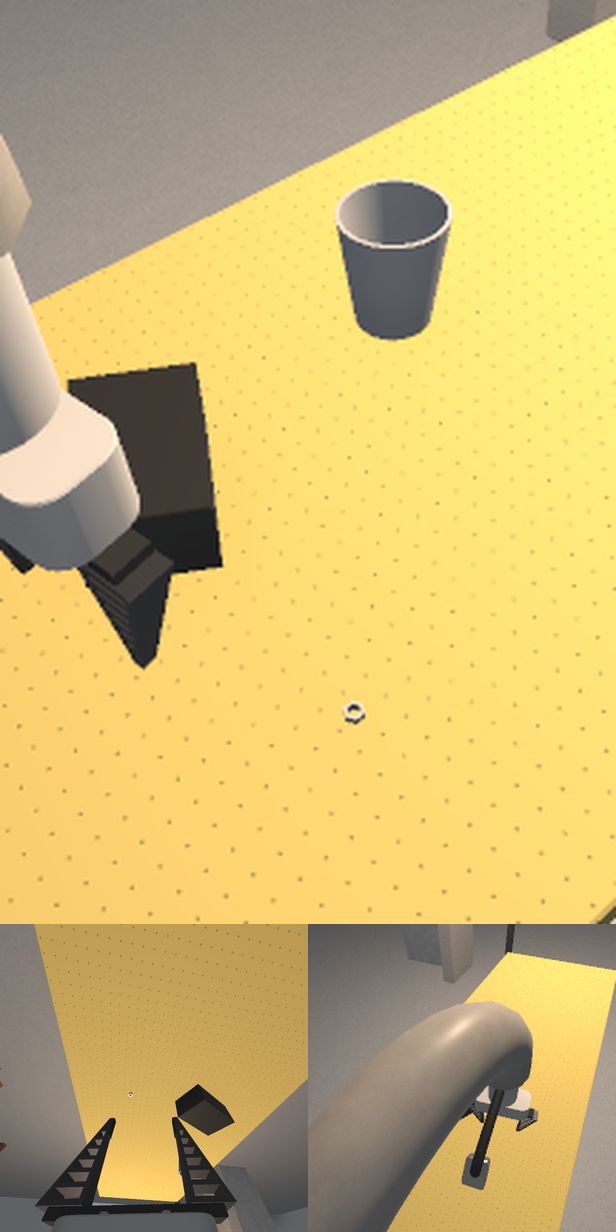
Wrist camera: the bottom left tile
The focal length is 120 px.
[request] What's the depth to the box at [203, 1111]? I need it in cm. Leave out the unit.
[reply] 27.6
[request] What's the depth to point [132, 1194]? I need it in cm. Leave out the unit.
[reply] 80.3
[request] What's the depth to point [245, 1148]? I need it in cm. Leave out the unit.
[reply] 162.1
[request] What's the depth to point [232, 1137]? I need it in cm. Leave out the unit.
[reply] 42.6
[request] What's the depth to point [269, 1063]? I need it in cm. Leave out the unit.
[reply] 26.7
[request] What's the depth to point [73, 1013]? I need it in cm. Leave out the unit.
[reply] 21.8
